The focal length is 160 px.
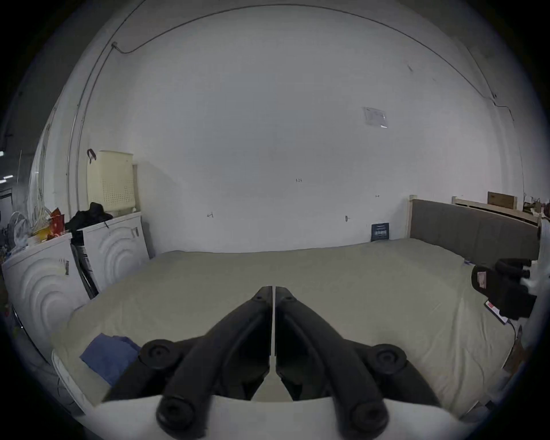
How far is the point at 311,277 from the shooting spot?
2.302ft

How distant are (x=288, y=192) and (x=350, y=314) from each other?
0.811m

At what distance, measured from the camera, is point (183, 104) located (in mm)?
923

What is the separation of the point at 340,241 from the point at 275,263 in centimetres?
53.6

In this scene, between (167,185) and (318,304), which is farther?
(167,185)

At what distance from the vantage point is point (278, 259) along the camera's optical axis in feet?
3.105

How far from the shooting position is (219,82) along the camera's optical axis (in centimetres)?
89.2

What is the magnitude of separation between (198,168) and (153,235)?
70.0 cm

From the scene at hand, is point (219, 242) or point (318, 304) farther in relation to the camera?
point (219, 242)

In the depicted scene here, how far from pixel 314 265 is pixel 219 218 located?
70.6 cm

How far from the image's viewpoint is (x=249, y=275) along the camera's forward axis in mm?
766

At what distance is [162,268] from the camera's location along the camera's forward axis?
81.5cm

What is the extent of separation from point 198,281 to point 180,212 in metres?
0.627

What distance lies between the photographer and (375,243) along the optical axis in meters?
1.021

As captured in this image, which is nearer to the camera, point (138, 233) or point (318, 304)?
point (318, 304)

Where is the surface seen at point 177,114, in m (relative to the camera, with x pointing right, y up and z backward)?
(-0.765, 0.828, -0.941)

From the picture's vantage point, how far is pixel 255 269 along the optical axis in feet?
2.701

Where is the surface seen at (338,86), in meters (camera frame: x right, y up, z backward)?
(0.479, 1.017, -0.898)

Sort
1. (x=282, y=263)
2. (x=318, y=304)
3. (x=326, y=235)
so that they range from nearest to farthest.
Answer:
(x=318, y=304)
(x=282, y=263)
(x=326, y=235)

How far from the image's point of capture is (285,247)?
1125 millimetres

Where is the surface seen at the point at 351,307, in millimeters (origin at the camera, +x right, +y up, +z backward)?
(260, -298, -465)

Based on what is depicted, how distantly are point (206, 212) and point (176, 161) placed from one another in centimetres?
46.0

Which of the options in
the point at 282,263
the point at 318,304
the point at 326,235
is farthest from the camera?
the point at 326,235
